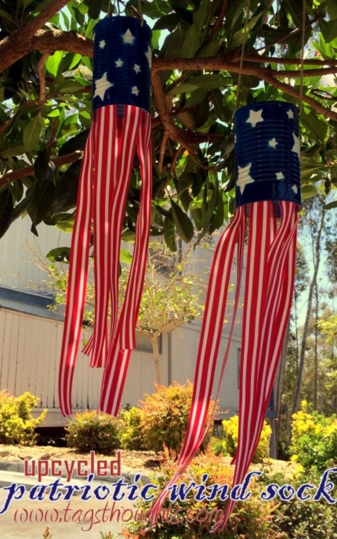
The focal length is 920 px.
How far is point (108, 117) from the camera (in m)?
1.015
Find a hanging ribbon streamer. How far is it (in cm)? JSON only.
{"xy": [261, 285], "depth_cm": 99.8}
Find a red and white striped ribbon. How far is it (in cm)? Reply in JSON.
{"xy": [269, 346], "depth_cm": 98.6}
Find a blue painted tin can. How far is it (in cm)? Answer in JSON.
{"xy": [267, 153], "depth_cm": 100.8}
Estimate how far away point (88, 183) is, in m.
1.017
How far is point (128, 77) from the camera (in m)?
1.013
